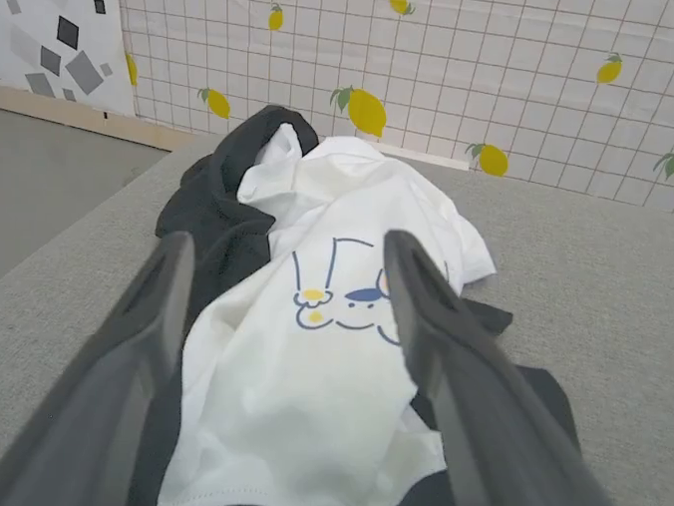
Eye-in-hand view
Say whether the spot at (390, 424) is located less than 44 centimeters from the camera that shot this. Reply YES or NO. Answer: YES
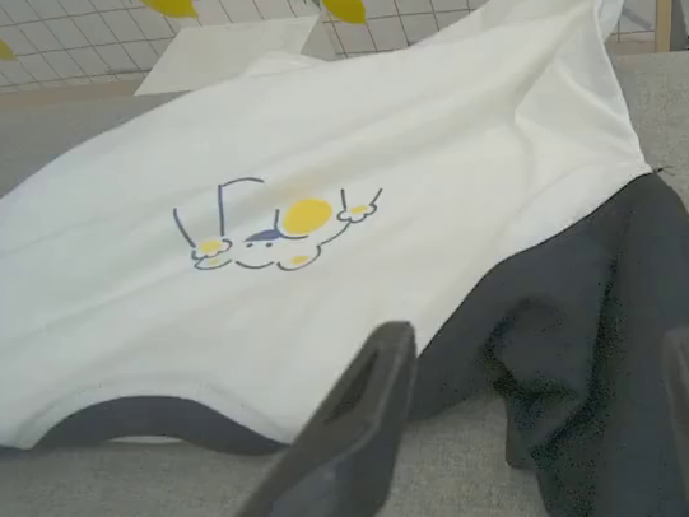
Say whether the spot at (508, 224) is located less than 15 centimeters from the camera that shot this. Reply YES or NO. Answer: NO
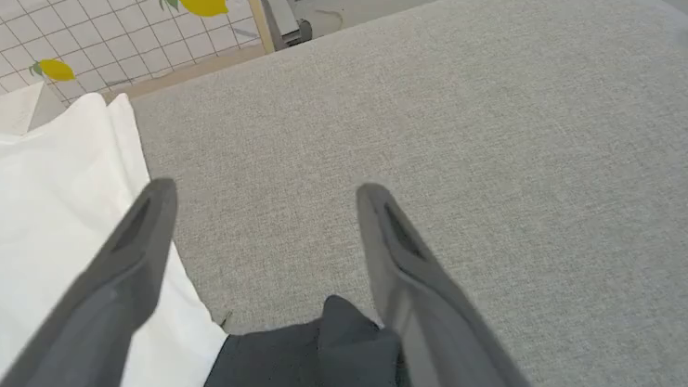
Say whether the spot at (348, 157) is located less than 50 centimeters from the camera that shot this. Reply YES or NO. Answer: YES
